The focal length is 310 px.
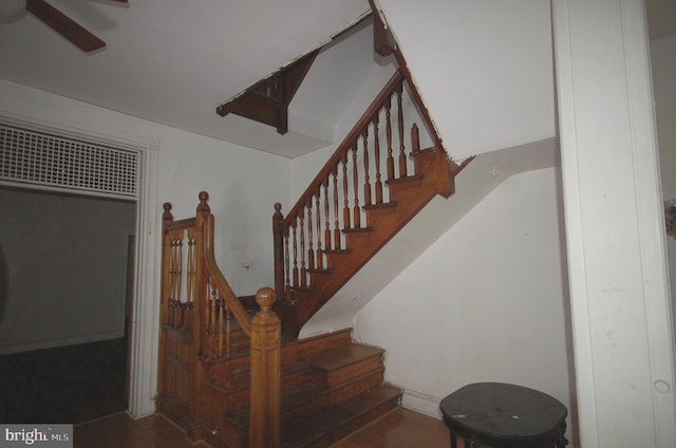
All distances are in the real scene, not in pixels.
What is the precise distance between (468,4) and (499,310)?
2.13 metres

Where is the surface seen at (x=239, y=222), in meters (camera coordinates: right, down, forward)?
(-1.14, -0.02, 3.64)

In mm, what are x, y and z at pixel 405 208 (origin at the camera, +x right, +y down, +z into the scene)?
(480, -110, 2254)

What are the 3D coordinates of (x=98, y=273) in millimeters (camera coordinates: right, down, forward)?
(-4213, 865, 5543)

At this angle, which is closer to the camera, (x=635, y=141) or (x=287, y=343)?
(x=635, y=141)

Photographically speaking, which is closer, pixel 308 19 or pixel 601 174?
pixel 601 174

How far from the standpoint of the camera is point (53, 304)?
5.05 metres

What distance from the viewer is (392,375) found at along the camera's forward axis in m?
3.09

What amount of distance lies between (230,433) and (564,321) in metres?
2.43

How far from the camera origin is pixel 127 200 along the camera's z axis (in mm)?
2957

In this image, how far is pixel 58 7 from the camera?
1.69 metres

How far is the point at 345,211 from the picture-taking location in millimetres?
2631

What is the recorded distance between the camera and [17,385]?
3537 millimetres

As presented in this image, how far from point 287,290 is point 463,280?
1616 mm

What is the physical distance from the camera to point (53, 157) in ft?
8.52

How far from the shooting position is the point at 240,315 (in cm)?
203

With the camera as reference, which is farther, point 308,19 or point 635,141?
point 308,19

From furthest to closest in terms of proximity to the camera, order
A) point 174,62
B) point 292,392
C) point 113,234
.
point 113,234
point 292,392
point 174,62

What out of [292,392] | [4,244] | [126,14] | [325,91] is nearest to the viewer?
[126,14]

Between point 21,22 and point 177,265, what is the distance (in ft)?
6.09

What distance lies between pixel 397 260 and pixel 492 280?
0.78 m

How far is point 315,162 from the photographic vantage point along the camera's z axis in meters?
4.01

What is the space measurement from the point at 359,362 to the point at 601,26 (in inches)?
111
